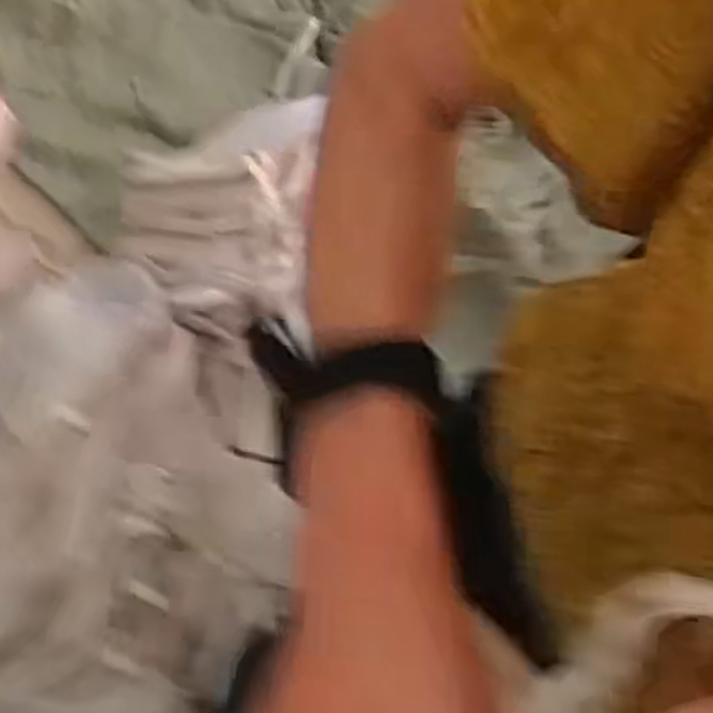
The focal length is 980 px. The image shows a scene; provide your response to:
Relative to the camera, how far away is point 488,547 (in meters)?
0.48

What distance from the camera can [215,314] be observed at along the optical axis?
28.51 inches

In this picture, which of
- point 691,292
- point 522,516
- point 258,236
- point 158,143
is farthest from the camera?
point 158,143

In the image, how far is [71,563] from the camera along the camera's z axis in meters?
0.60

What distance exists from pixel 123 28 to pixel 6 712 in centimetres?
58.2

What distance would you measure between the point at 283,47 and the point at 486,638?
2.010ft

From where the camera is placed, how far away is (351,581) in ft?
1.00

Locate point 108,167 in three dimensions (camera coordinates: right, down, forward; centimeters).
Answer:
(-21.6, -16.4, 82.3)

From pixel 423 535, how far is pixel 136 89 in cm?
65.8

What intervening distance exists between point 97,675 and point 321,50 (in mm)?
550

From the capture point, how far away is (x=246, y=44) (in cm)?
87.4

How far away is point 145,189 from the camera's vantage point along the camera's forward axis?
0.74 meters

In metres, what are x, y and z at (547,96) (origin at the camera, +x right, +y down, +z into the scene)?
(0.063, -0.086, 0.326)

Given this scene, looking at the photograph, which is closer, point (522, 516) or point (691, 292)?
point (691, 292)

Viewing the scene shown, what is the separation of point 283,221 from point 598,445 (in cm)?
37.6

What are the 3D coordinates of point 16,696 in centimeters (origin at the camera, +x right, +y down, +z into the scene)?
(-19.6, 19.1, 58.1)

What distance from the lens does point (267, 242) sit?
0.71 meters

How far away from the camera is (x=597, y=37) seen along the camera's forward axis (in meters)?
0.30

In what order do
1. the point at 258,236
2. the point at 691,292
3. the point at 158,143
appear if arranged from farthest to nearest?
the point at 158,143
the point at 258,236
the point at 691,292

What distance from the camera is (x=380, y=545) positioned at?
1.018 feet

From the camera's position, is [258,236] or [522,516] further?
[258,236]

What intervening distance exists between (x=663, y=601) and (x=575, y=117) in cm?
14.8
